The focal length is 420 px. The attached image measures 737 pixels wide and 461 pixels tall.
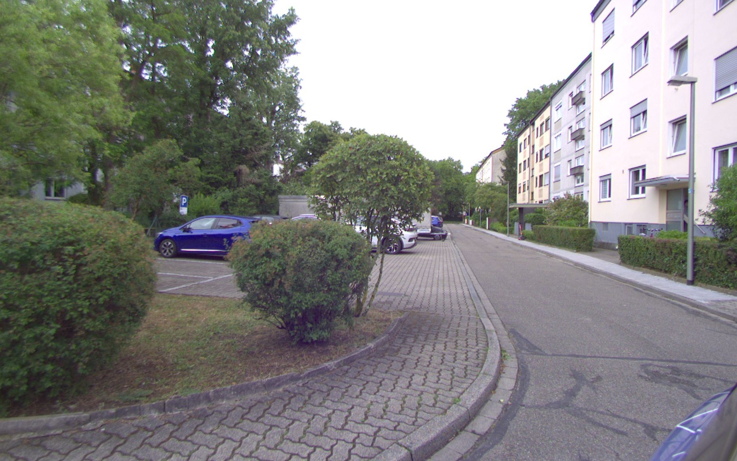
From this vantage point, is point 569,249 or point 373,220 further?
point 569,249

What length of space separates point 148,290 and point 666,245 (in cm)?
1228

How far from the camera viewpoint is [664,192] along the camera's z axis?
679 inches

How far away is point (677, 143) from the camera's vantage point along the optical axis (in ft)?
54.4

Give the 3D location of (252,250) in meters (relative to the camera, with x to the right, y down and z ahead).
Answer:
(-1.10, 0.18, 3.92)

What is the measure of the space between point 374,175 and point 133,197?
41.3ft

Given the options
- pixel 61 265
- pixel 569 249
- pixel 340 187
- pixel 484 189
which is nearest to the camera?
pixel 61 265

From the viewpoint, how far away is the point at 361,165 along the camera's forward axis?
18.5 feet

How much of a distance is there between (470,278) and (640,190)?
14.9 meters

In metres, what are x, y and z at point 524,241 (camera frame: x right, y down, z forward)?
(9.61, 0.66, 26.38)

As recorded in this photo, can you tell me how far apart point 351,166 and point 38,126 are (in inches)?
207

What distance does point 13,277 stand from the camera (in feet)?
9.72

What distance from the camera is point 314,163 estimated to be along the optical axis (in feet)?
19.9

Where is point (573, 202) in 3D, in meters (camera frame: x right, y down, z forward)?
(12.36, -1.62, 25.94)

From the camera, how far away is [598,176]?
956 inches

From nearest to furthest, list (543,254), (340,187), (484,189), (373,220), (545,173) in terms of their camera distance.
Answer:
(340,187) < (373,220) < (543,254) < (545,173) < (484,189)

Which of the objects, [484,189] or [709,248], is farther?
[484,189]

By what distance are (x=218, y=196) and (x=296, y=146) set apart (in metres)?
30.0

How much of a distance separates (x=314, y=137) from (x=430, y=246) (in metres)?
36.4

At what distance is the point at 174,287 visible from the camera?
8.37 metres

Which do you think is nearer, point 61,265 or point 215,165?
point 61,265

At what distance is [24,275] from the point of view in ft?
8.65

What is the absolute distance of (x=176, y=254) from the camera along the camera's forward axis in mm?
14328
